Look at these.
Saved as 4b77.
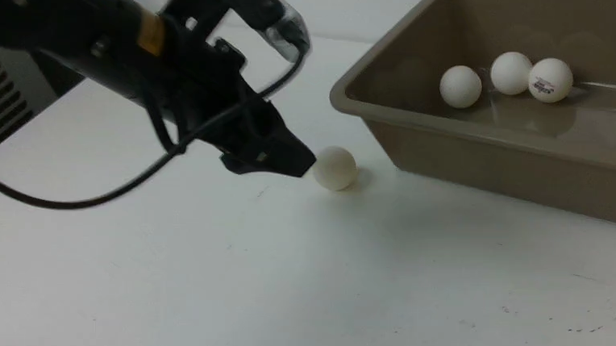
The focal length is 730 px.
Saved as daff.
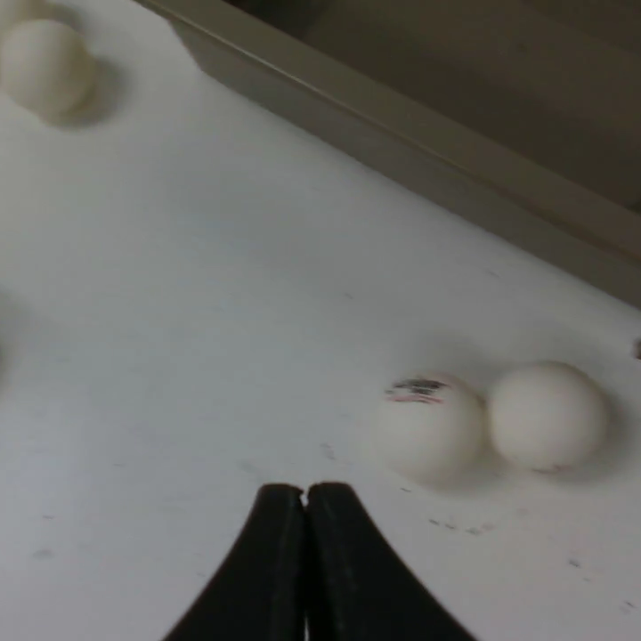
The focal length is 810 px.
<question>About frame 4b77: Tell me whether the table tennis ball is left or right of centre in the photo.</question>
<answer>Right</answer>
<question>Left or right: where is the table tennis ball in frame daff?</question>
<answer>Right</answer>
